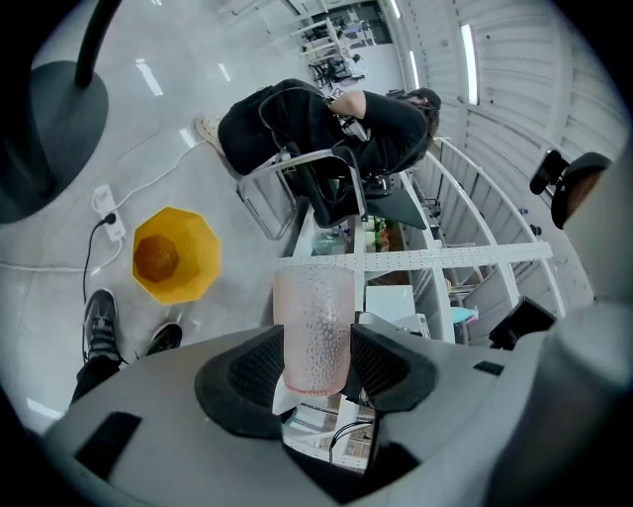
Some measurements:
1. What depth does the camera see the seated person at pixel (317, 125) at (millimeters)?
Close to 488 millimeters.
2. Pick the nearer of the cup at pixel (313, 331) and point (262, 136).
Looks like the cup at pixel (313, 331).
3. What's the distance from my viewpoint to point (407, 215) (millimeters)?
About 738 millimeters.
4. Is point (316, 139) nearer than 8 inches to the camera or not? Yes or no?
No.
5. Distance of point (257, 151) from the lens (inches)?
22.8 inches.
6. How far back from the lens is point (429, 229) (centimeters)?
It's roughly 78.2 centimeters from the lens.
